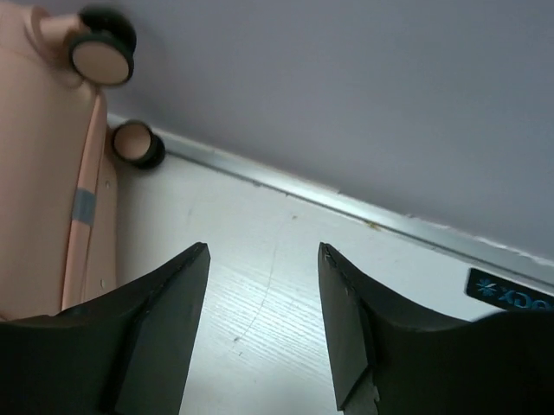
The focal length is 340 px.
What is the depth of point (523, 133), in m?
0.26
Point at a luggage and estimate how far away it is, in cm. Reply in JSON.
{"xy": [58, 143], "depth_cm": 28.4}
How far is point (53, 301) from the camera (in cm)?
24.6
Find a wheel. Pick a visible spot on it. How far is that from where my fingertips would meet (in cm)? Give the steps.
Where the fingertips would meet: pixel (262, 250), depth ≈ 14.9 cm
Wheel: pixel (135, 144), depth ≈ 43.2 cm
Ahead = object depth - fingertip depth = 43.2 - 14.9 = 28.3 cm
Right of the fingertips ≈ -17.5 cm
Down from the fingertips ≈ -10.4 cm
Straight-line distance = √(ahead² + right² + down²) = √(28.3² + (-17.5)² + (-10.4)²) = 34.9 cm
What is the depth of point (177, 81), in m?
0.39
